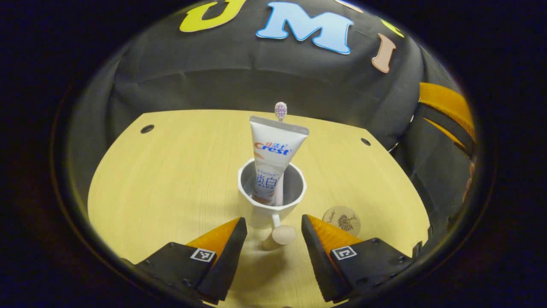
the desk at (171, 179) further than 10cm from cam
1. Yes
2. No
1
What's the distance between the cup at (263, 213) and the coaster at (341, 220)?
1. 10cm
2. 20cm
2
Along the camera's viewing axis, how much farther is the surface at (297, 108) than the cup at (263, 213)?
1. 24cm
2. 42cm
2
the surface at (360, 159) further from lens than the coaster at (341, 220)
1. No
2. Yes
2
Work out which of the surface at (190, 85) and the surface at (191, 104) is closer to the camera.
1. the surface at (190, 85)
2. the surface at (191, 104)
1
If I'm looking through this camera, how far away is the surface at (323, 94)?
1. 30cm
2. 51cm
2
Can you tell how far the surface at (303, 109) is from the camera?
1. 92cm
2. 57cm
2
